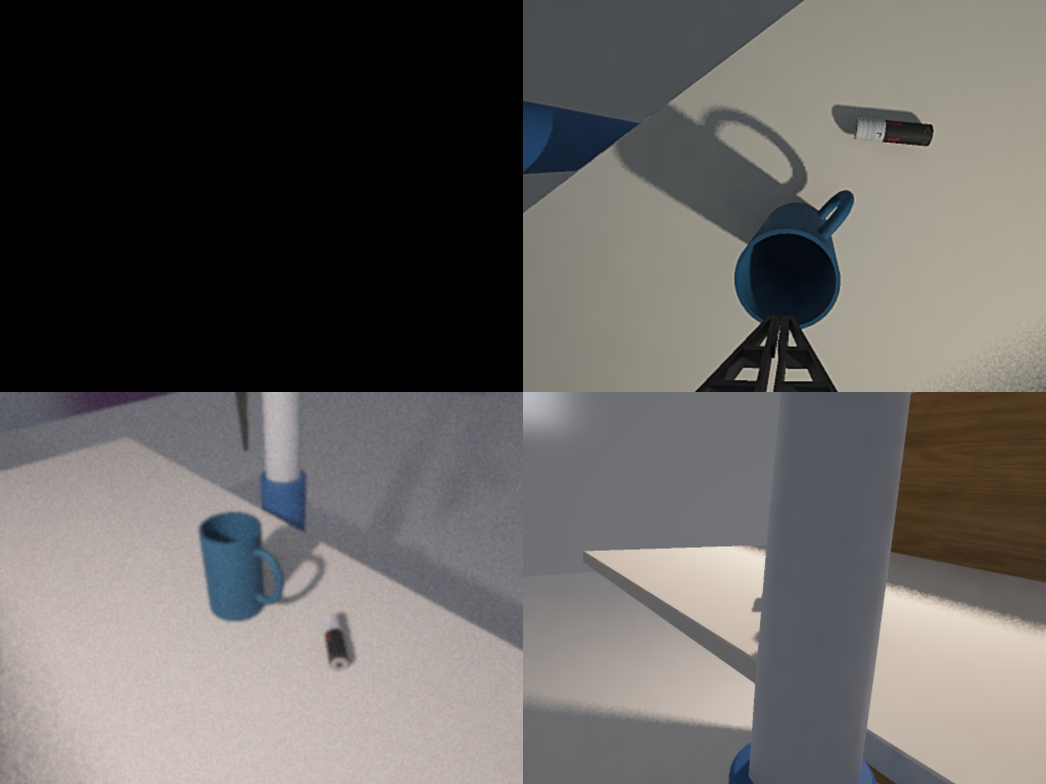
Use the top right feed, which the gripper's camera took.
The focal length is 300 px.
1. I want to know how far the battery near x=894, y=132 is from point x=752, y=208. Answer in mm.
158 mm
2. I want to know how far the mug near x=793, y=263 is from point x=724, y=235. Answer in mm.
79 mm
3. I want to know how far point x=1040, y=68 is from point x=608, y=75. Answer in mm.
1399 mm
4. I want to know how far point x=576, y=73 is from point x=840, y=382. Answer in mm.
1462 mm
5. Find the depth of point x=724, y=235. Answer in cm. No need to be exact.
32 cm
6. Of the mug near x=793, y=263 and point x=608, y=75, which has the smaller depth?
the mug near x=793, y=263
